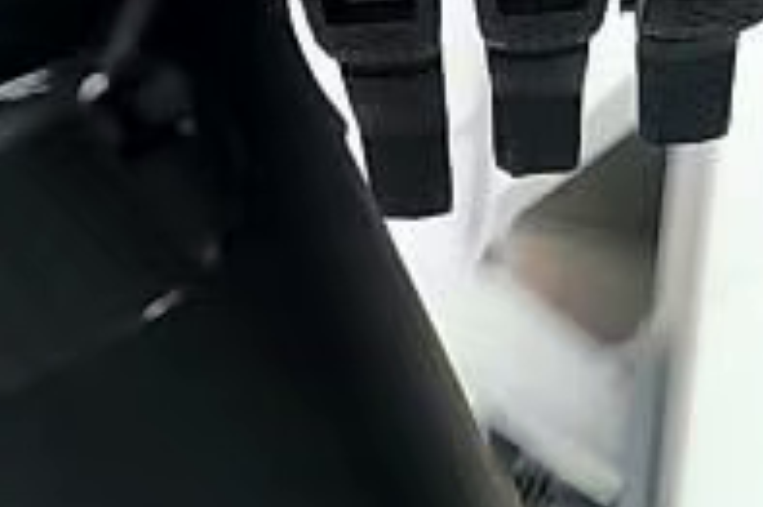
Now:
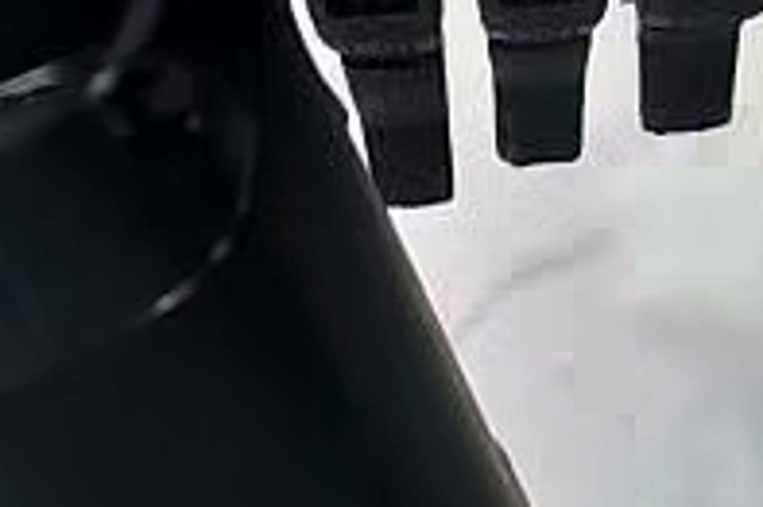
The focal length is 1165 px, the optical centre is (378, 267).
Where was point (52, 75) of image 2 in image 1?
on the gripper
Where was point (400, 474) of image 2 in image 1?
on the gripper
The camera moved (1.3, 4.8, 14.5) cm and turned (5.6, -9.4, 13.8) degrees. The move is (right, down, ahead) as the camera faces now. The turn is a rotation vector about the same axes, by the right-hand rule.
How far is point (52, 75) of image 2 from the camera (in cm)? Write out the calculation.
In image 1: it moves with the camera, so can't triangulate
Depth by eye ≈ 5.9 cm
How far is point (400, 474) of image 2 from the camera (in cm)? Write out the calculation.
In image 1: it moves with the camera, so can't triangulate
Depth by eye ≈ 7.1 cm
